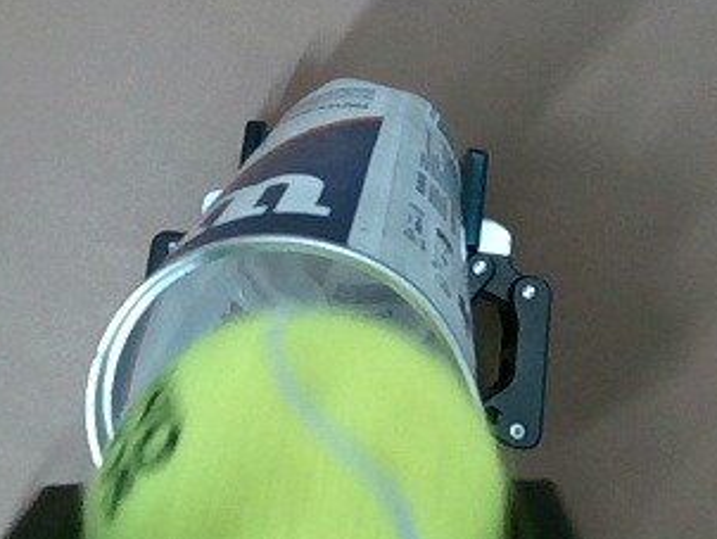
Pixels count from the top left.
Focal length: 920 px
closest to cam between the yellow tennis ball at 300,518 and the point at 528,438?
The yellow tennis ball at 300,518.

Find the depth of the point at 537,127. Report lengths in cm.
35.3 cm.

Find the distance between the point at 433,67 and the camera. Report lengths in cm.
34.8 cm.

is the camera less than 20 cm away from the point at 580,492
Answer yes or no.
No.

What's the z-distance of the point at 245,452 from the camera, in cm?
13.6 cm.

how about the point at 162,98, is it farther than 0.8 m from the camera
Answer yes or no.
No.

